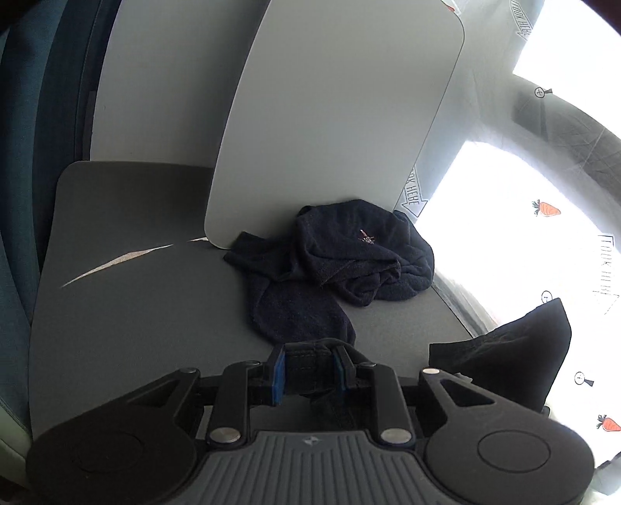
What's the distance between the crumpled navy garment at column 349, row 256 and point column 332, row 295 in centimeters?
6.9
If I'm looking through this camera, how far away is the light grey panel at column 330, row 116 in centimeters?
39.8
